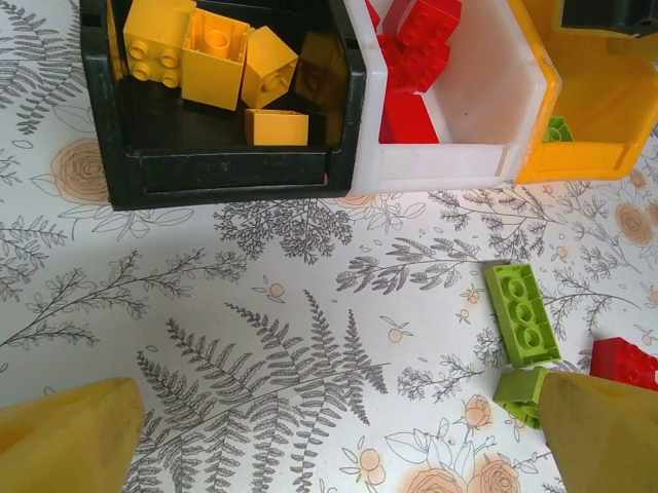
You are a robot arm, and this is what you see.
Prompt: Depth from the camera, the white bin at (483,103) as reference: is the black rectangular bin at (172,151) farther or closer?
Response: closer

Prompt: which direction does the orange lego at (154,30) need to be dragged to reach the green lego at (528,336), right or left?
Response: right

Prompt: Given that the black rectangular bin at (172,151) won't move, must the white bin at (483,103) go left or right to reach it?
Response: left

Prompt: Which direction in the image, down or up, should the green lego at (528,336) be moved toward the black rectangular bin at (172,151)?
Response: up

